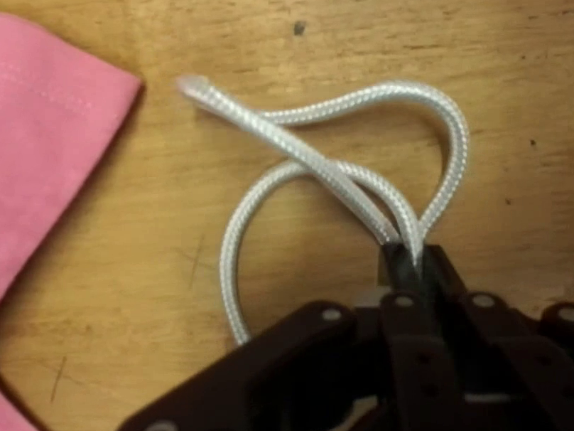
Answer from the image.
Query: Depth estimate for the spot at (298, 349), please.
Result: Estimated at 0.107 meters.
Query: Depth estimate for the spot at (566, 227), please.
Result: Estimated at 0.164 meters.
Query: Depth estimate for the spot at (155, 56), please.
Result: Estimated at 0.171 meters.
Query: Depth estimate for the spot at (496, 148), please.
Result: Estimated at 0.162 meters.
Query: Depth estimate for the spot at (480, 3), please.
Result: Estimated at 0.156 meters.
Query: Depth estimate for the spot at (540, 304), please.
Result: Estimated at 0.168 meters.
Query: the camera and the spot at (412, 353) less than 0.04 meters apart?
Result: nope
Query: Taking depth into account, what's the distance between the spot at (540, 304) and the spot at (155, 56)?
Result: Straight line: 0.150 meters.
